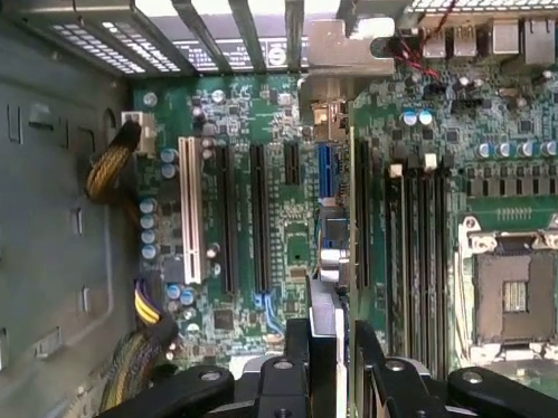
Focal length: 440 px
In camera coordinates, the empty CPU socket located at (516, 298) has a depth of 26.9 centimeters.
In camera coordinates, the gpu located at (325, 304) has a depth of 14.1 centimeters.
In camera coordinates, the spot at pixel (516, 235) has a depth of 26.0 centimeters.
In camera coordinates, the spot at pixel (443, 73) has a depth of 26.0 centimeters.
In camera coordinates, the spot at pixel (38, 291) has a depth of 18.2 centimeters.
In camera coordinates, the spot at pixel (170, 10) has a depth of 16.6 centimeters.
